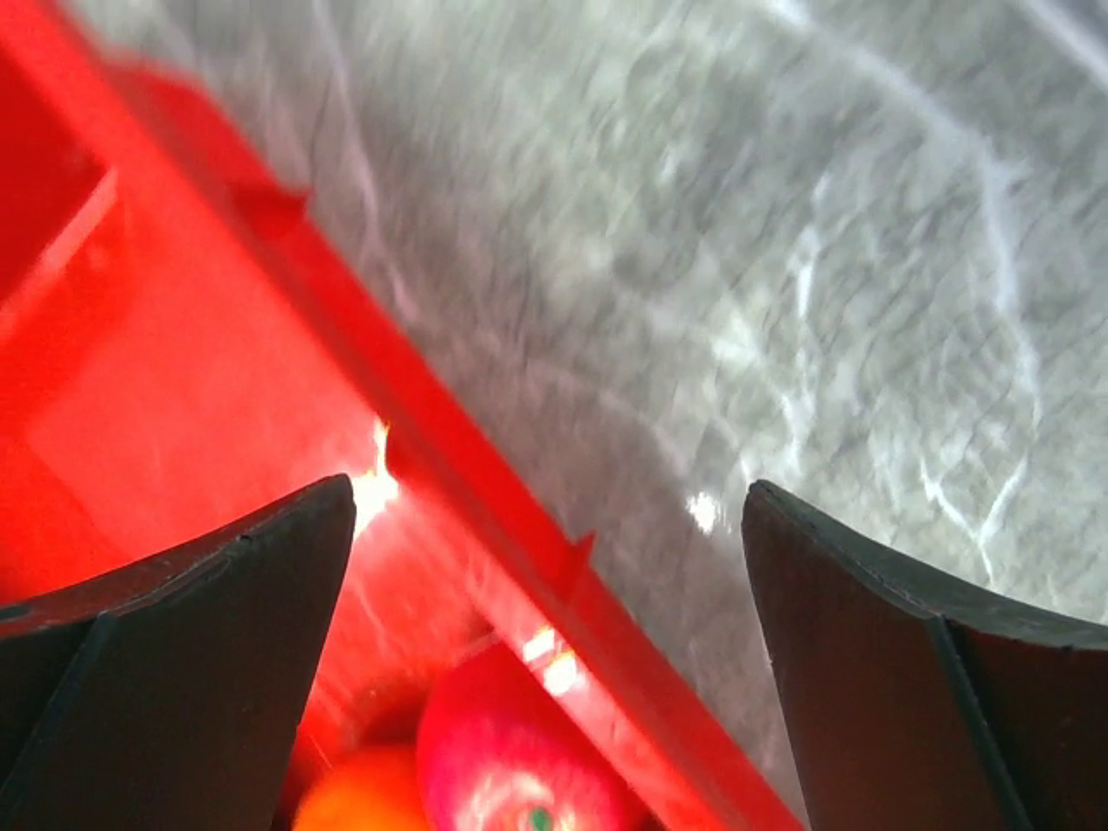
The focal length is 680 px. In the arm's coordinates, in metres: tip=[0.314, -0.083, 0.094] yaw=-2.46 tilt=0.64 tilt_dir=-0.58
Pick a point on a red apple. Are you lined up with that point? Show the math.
Red apple: pixel (506, 762)
Going straight down, the gripper lands at: (609, 401)
Offset right in the picture: about -0.016 m
Offset up in the picture: about -0.088 m
Picture right, in the arm's axes = (cos(yaw), sin(yaw)) = (cos(-2.46), sin(-2.46)) = (-0.777, -0.630)
Picture up, in the arm's axes = (-sin(yaw), cos(yaw)) = (0.630, -0.777)
Move = offset right * picture right + offset up * picture up = -0.016 * (-0.777, -0.630) + (-0.088) * (0.630, -0.777) = (-0.043, 0.078) m
Goal = tip + move = (0.314, -0.083) + (-0.043, 0.078) = (0.271, -0.005) m
Distance to move = sqrt((-0.043)^2 + 0.078^2) = 0.089 m
Lined up (within 0.02 m)? 0.089 >= 0.02, so no
